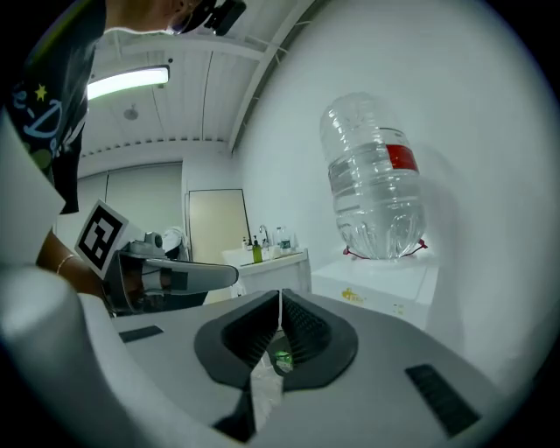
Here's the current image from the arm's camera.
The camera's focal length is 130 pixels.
- distance camera point [266, 282]
Tell me briefly.
- The camera sees point [266, 282] at a depth of 33.4 inches.
- Camera-to-point [320, 190] range? Tell me briefly.
- In this image, the depth of point [320, 190] is roughly 33.8 inches.
- What's the additional depth of point [221, 119] compared with point [331, 242]? Tell me briefly.
- Compared with point [331, 242], point [221, 119] is farther from the lens by 41.2 inches.
